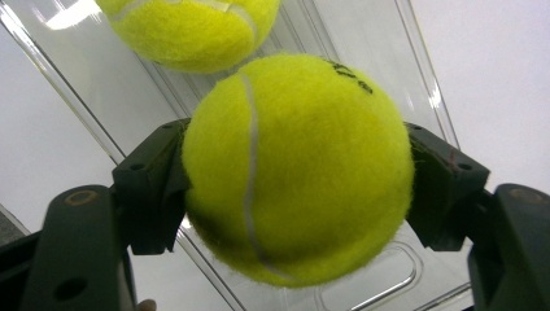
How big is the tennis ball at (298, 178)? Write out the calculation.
Actual size ≈ 6.3 cm
Endpoints: (298, 55), (298, 287)
Apparent size = 287 − 55 = 232 px
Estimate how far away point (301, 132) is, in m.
0.07
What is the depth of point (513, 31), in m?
0.16
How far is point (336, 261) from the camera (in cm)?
7.3
